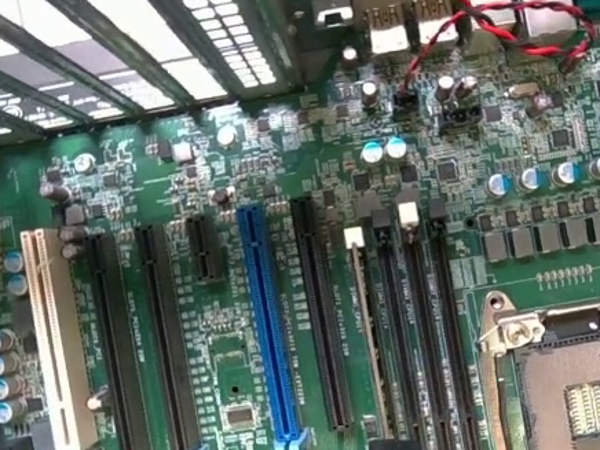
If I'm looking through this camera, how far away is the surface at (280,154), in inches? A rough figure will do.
Around 9 inches.
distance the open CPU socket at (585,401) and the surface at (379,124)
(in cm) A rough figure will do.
Around 14 centimeters.
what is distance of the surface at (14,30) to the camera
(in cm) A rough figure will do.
Around 15 centimeters.
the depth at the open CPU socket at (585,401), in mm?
Around 199 millimeters.
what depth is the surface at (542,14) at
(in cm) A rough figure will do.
Around 18 centimeters.
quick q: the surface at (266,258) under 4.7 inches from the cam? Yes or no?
No.
